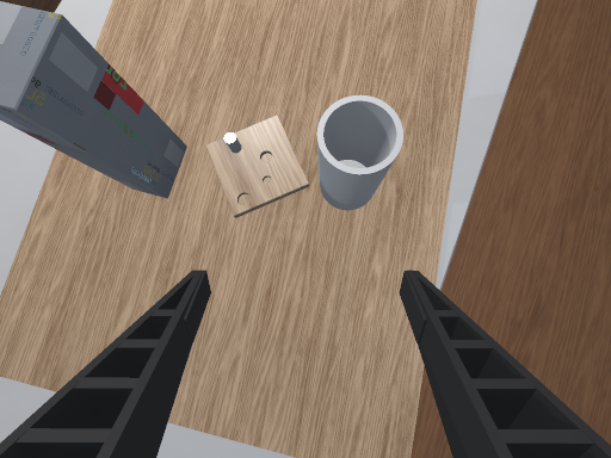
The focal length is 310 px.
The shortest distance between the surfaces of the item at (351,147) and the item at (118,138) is 145 mm.
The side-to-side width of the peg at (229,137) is 12 mm.
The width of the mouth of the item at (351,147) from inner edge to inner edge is 50 mm.
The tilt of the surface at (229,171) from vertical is 90°.
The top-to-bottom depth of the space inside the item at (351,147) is 100 mm.
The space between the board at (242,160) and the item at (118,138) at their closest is 22 mm.
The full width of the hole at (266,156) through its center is 13 mm.
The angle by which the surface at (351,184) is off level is 89°.
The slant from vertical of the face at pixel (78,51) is 0°.
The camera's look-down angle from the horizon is 79°.
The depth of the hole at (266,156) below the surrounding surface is 7 mm.
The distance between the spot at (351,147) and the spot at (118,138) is 192 mm.
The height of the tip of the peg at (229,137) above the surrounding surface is 22 mm.
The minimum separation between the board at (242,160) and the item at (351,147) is 10 mm.
